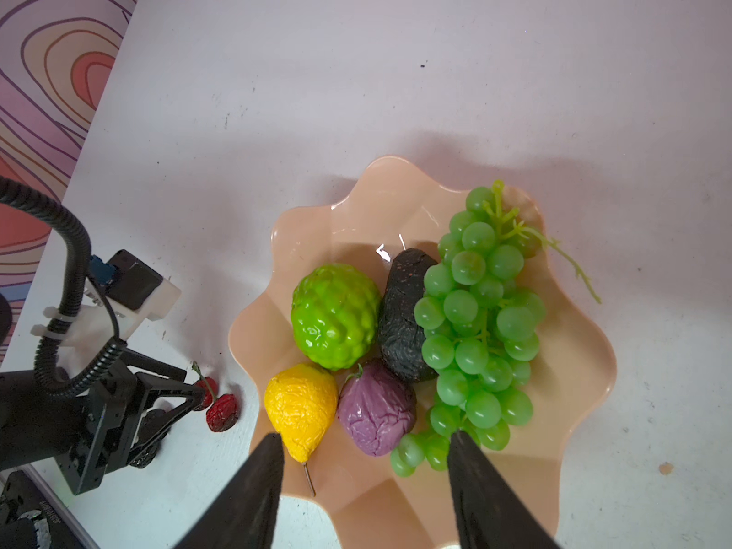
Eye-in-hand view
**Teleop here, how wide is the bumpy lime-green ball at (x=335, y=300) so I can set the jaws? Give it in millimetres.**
60 millimetres

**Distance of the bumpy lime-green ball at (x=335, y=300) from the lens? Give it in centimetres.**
20.9 centimetres

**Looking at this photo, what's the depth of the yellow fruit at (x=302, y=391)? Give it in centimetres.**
21.0 centimetres

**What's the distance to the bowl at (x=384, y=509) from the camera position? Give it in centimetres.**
20.6 centimetres

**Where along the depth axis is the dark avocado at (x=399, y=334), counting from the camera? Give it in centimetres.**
20.6 centimetres

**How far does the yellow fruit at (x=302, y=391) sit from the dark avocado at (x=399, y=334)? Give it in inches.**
3.0 inches

